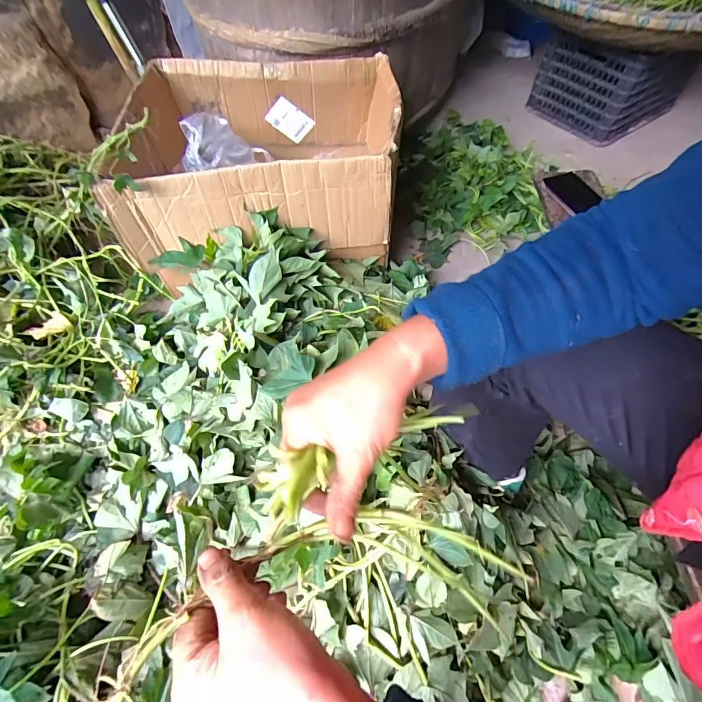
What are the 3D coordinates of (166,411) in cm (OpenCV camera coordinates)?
(-35.0, 11.4, 76.6)

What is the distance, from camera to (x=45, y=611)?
57.8 centimetres

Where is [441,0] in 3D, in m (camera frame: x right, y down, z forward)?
(0.242, -0.935, 1.076)

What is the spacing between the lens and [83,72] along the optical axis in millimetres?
1163

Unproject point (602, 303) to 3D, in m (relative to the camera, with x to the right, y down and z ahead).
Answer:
(0.180, -0.034, 0.290)

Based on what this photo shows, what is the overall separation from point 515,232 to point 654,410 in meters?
0.884

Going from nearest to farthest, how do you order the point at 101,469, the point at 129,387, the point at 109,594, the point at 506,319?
the point at 506,319
the point at 109,594
the point at 101,469
the point at 129,387

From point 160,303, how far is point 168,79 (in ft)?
1.671

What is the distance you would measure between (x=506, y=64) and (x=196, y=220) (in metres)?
1.871

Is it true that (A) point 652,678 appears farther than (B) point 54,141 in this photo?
No

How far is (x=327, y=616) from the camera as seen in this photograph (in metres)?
0.531

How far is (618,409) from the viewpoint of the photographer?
36.7 cm

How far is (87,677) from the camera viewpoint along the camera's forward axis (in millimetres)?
521

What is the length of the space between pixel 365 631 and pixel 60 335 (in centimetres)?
81.8

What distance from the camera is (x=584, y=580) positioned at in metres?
0.646

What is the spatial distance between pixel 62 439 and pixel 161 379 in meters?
0.240

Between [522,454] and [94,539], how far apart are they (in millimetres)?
728

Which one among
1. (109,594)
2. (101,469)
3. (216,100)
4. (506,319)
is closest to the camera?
(506,319)

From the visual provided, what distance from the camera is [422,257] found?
42.81 inches

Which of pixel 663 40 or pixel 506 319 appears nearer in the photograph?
pixel 506 319

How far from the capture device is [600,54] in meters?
1.321

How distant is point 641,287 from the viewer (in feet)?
0.940

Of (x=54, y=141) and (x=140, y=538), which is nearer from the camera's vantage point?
(x=140, y=538)
